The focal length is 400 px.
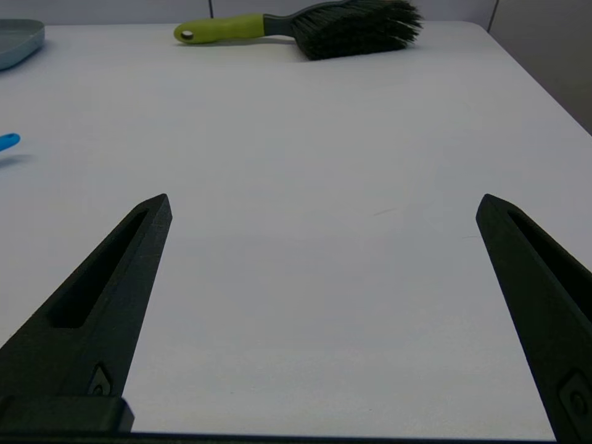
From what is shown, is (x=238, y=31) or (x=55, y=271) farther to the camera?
(x=238, y=31)

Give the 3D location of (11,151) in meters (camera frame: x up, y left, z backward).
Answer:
(0.073, 0.288, -0.364)

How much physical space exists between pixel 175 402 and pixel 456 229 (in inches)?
9.25

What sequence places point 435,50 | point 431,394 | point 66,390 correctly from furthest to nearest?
point 435,50 → point 431,394 → point 66,390

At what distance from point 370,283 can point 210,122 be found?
0.247 m

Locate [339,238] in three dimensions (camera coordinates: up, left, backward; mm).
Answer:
(-13, -31, -299)

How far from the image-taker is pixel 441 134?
41.5cm

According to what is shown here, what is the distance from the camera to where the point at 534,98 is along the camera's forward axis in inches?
19.27

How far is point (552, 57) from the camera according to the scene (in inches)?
27.62

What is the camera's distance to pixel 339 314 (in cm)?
25.0

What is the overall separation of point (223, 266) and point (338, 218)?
0.322 ft

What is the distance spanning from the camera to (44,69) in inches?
20.03

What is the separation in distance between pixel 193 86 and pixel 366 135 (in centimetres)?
22.0

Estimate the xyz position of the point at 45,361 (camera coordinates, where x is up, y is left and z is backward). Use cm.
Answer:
(-2.5, 4.4, -6.4)

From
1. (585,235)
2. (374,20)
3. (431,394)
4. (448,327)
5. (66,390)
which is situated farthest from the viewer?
(374,20)

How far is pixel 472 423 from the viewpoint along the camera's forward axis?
0.203 meters

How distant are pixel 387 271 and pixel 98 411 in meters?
0.241

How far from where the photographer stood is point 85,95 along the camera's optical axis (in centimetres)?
45.3

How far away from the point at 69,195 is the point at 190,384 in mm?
210

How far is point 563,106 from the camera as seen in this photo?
75.8 centimetres

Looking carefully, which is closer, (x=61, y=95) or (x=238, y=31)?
(x=61, y=95)

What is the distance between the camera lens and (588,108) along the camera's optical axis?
0.760 metres

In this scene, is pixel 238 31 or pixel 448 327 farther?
pixel 238 31
